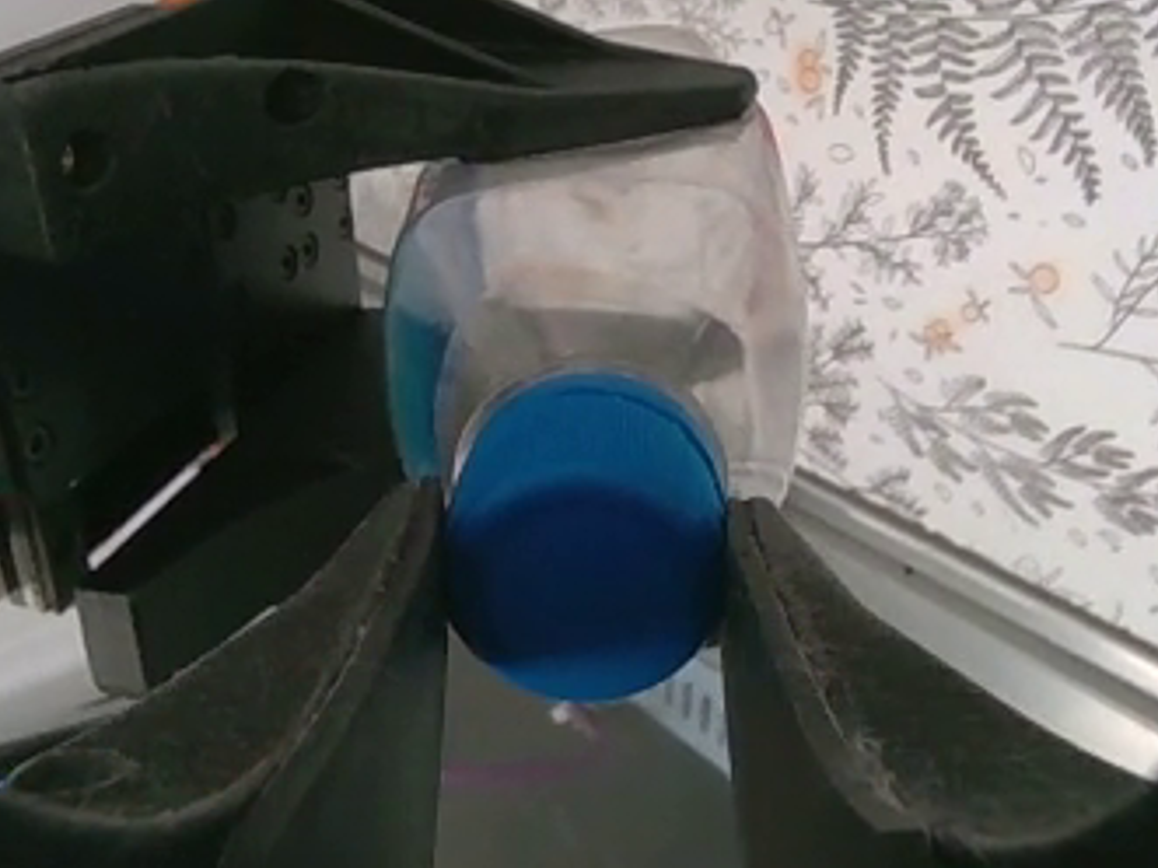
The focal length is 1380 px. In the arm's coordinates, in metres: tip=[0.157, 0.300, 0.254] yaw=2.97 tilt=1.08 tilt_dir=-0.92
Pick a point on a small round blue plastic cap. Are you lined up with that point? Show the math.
Small round blue plastic cap: pixel (582, 516)
Going straight down, the gripper lands at: (592, 517)
Offset right in the picture ≈ 0.008 m
Offset up in the picture ≈ 0.004 m
Picture right, in the arm's axes = (cos(yaw), sin(yaw)) = (cos(2.97), sin(2.97)) = (-0.985, 0.171)
Picture up, in the arm's axes = (-sin(yaw), cos(yaw)) = (-0.171, -0.985)
Move = offset right * picture right + offset up * picture up = 0.008 * (-0.985, 0.171) + 0.004 * (-0.171, -0.985) = (-0.009, -0.003) m
Goal = tip + move = (0.157, 0.300) + (-0.009, -0.003) = (0.148, 0.297) m
Distance to move = sqrt((-0.009)^2 + (-0.003)^2) = 0.009 m
Lined up (within 0.02 m)? 0.009 < 0.02, so yes
